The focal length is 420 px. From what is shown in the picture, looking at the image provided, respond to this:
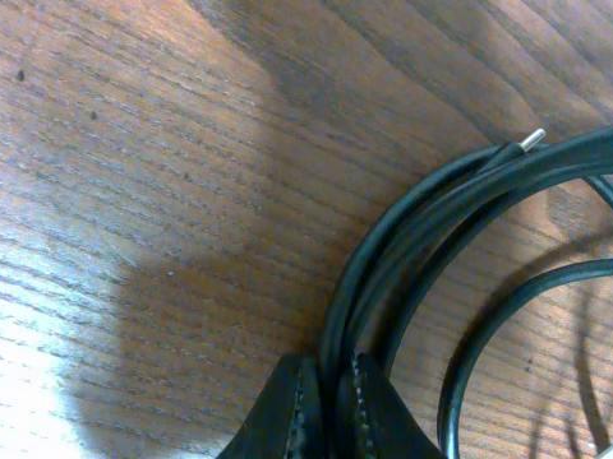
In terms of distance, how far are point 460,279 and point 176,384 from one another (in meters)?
0.074

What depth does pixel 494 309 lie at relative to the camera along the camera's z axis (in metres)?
0.109

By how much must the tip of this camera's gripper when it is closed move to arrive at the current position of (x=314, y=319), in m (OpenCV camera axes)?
(-0.002, -0.013, 0.004)

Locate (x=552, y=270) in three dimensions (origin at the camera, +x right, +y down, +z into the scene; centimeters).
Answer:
(6.8, 1.2, 11.1)

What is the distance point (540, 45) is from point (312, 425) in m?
0.111

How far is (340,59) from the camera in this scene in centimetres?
9.6

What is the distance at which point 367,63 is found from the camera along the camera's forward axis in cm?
9.7

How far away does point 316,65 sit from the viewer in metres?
0.095

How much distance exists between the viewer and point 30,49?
0.268 ft

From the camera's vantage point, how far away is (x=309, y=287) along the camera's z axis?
98 mm

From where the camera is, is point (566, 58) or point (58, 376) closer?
point (58, 376)

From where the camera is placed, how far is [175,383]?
0.092 metres

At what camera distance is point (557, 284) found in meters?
0.111

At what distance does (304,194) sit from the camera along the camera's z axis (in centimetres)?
9.6

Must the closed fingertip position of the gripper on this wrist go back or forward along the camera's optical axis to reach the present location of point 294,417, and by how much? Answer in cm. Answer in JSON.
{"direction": "back", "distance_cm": 2.7}

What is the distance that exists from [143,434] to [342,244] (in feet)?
0.200

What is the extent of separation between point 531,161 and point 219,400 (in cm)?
9.4

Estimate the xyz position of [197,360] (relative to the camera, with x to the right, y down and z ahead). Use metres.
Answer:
(-0.024, 0.029, 0.093)

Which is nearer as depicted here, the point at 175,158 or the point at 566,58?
the point at 175,158

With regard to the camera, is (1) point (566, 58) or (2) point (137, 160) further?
(1) point (566, 58)

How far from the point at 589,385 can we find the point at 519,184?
7.0 cm

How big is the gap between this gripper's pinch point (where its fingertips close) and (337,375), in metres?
0.003

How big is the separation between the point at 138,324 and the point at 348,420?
0.161 feet

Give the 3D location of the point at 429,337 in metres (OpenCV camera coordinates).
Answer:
(0.032, 0.028, 0.107)

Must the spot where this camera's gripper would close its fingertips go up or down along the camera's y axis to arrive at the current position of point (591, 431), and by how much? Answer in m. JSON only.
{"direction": "down", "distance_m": 0.029}
